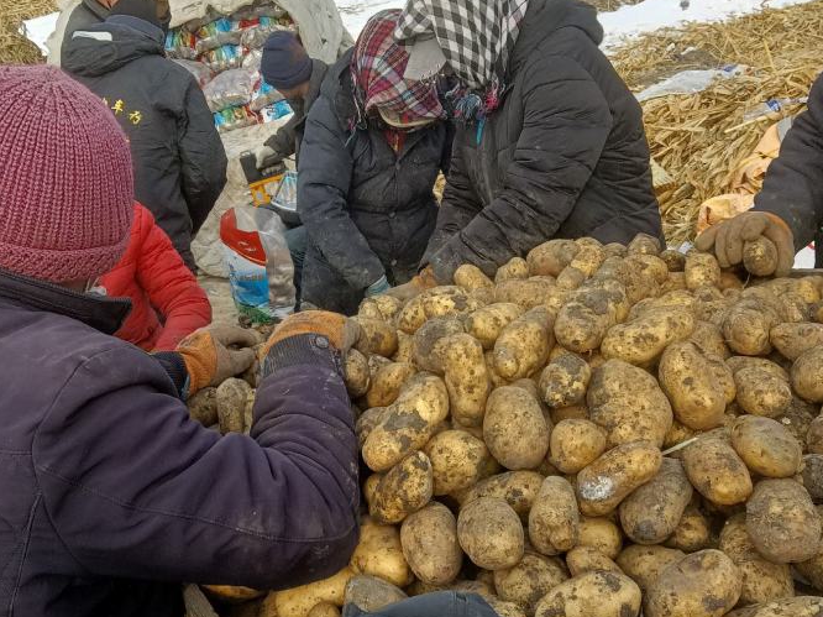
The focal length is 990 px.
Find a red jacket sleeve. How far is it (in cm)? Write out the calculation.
Location: (171, 289)
Opposite edges: (152, 221), (187, 335)
Apparent size = sqrt((187 - 152)^2 + (335 - 221)^2) = 119 px
True size: about 25.0 cm
Depth = focal length * true size / apparent size = 990 * 25.0 / 119 = 208.0 cm
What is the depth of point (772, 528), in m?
1.18
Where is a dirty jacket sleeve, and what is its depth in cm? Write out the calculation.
Location: (202, 474)
Opposite edges: (35, 468), (356, 481)
Apparent size = sqrt((356 - 35)^2 + (481 - 468)^2) = 321 px
True size: about 33.2 cm
Depth = focal length * true size / apparent size = 990 * 33.2 / 321 = 102.4 cm
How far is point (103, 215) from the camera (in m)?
1.08
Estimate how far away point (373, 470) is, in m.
1.33
